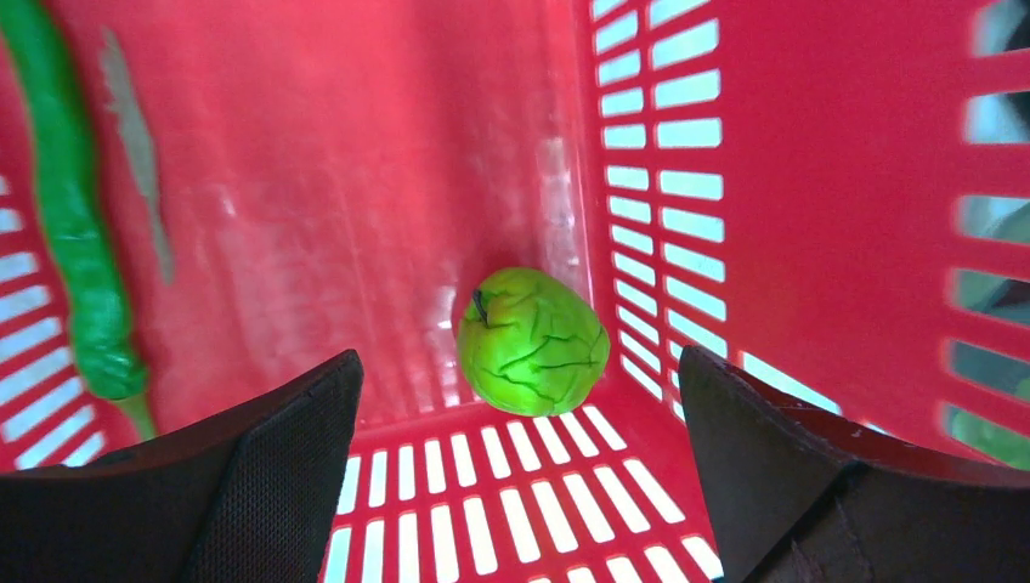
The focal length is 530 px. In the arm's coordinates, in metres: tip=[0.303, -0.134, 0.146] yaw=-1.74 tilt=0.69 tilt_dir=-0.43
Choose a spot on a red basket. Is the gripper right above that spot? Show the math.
Red basket: at (706, 154)
Going straight down, the gripper lands at: (479, 290)
Offset right in the image: about 0.070 m
Offset up in the image: about 0.059 m
Image right, in the arm's axes = (cos(yaw), sin(yaw)) = (cos(-1.74), sin(-1.74)) = (-0.168, -0.986)
Image up, in the arm's axes = (-sin(yaw), cos(yaw)) = (0.986, -0.168)
Move = offset right * image right + offset up * image up = 0.070 * (-0.168, -0.986) + 0.059 * (0.986, -0.168) = (0.046, -0.079) m
Target = tip + move = (0.303, -0.134) + (0.046, -0.079) = (0.349, -0.213) m
Length of the move = sqrt(0.046^2 + (-0.079)^2) = 0.091 m
Lined up (within 0.02 m)? 0.091 >= 0.02, so no
